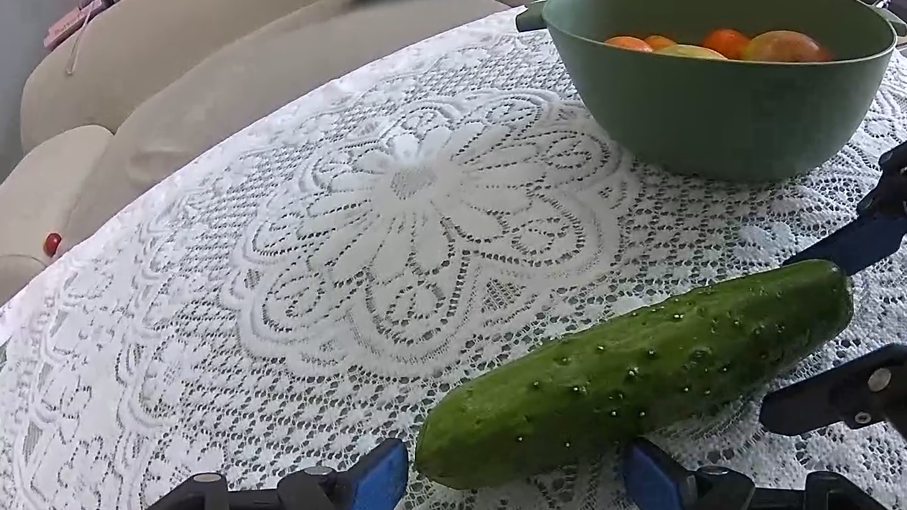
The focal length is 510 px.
Q1. If you stood opposite the camera facing the lens, which side is the bumpy green cucumber on, right or left?
A1. Left

Q2. If only the left half of the picture were blacked out, would the bumpy green cucumber be mostly blacked out too?
A2. No

Q3. If the camera swivels sideways, in which direction, left or right, does the green bowl at (717, 121) get centred before it is lost?
A3. Right

